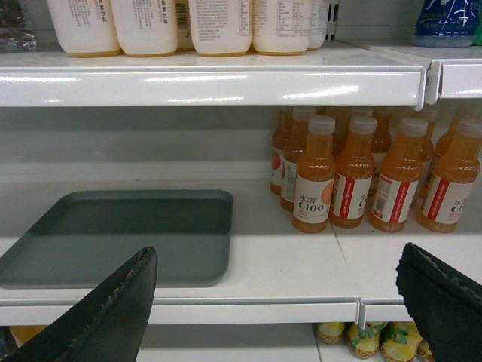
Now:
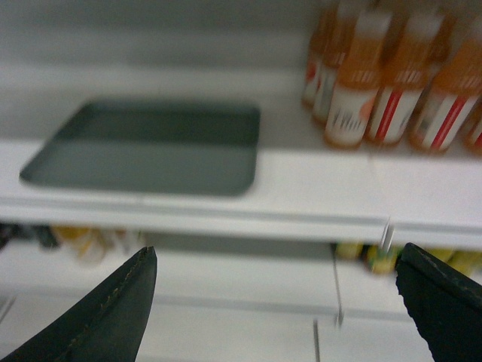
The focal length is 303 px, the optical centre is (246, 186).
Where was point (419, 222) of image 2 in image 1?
[387, 298]
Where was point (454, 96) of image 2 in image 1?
[398, 182]
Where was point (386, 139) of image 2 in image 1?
[349, 220]
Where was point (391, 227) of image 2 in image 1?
[363, 303]
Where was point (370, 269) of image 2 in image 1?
[355, 353]
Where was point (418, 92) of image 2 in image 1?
[368, 179]
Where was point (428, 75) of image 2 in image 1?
[375, 163]
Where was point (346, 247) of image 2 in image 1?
[326, 331]
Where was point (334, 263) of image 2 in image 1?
[318, 350]
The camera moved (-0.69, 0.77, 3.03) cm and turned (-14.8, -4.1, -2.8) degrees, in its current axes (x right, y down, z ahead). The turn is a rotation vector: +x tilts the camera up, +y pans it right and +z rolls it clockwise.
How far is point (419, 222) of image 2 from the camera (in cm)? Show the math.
Same point in image 1: (387, 298)
Lens distortion: small
With the camera's turn undone = (387, 298) rotated by (14.8, 4.1, 2.8) degrees = (401, 224)
Disparity in x = 401 - 419 = -18 px
Pixels from centre = 401 - 246 = 155 px
Depth = (focal length * move right - pixels from centre * move ahead) / disparity = (303 * (-0.69) - 155 * 3.03) / (-18) = (-209.07 - 469.65) / (-18) = -678.72 / (-18) = 37.7 cm
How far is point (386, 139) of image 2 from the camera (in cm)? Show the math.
Same point in image 1: (349, 220)
Lens distortion: small
With the camera's turn undone = (349, 220) rotated by (14.8, 4.1, 2.8) degrees = (374, 147)
Disparity in x = 374 - 386 = -12 px
Pixels from centre = 374 - 246 = 128 px
Depth = (focal length * move right - pixels from centre * move ahead) / disparity = (303 * (-0.69) - 128 * 3.03) / (-12) = (-209.07 - 387.84) / (-12) = -596.91 / (-12) = 49.7 cm
